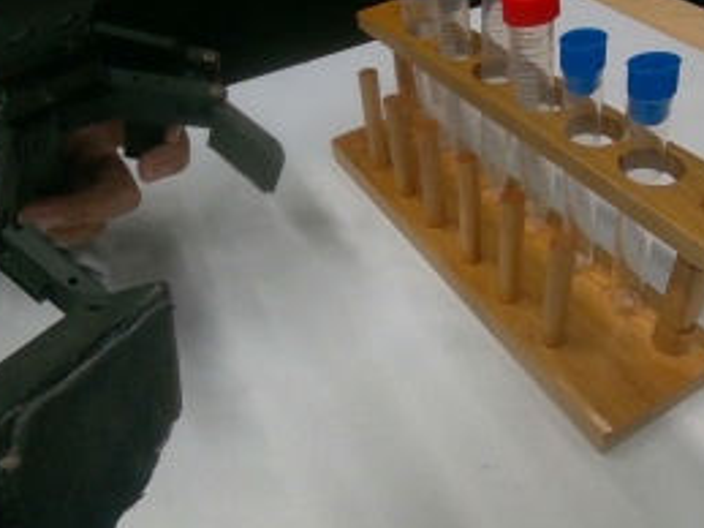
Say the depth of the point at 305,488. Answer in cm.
23 centimetres
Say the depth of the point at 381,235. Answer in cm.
32 centimetres
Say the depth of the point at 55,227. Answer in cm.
28 centimetres
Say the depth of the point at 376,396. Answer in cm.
25 centimetres
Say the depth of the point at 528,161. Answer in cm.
26 centimetres
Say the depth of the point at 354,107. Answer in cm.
43 centimetres
